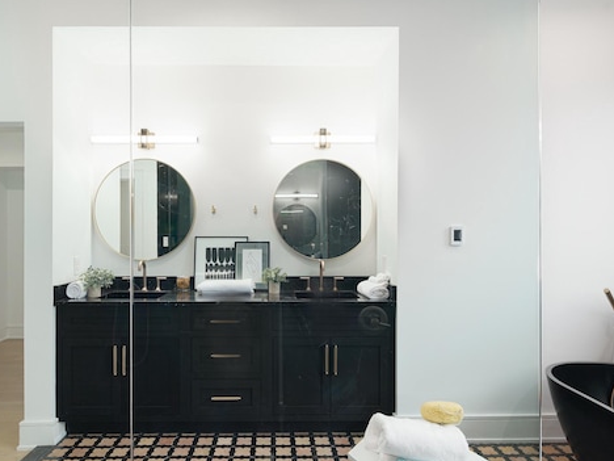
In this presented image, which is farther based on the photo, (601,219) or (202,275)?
(601,219)

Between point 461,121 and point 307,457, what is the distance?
1.58 meters

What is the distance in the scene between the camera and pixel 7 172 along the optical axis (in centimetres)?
184

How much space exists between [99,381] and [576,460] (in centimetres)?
222

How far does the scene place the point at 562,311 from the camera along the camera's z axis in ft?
7.79

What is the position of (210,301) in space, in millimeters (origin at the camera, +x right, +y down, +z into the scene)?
(-404, 295, 1604)

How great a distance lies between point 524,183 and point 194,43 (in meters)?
1.55

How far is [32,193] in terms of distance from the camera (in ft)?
5.96

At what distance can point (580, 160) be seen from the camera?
242 centimetres

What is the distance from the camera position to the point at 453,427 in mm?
1499

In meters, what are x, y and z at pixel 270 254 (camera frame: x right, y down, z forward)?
(-0.16, 0.10, 1.65)

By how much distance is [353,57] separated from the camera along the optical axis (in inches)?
70.8

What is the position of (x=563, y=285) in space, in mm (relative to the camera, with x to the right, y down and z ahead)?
(1465, 321, 2387)

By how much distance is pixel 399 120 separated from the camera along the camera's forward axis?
176 centimetres

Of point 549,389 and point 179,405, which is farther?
point 549,389

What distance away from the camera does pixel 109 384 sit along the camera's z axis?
161 centimetres

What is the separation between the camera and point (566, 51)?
240 cm

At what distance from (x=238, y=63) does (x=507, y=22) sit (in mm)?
1197

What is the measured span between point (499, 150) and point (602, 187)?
1062mm

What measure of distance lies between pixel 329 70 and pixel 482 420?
1.64 metres
